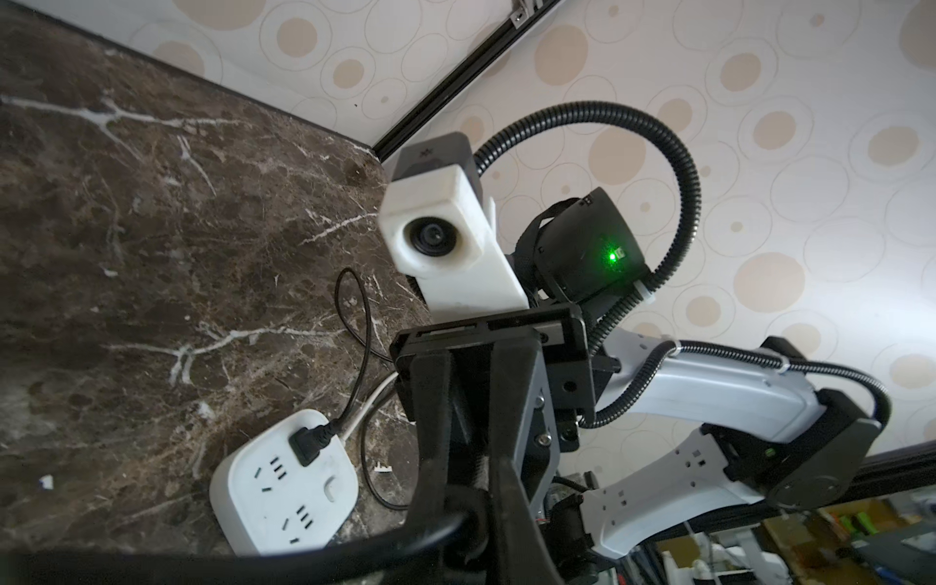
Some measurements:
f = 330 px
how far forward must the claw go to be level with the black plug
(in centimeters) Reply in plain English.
Looks like 13.2 cm.

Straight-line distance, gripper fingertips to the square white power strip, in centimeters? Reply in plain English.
23.0 cm.

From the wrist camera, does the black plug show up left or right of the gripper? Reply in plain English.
Left!

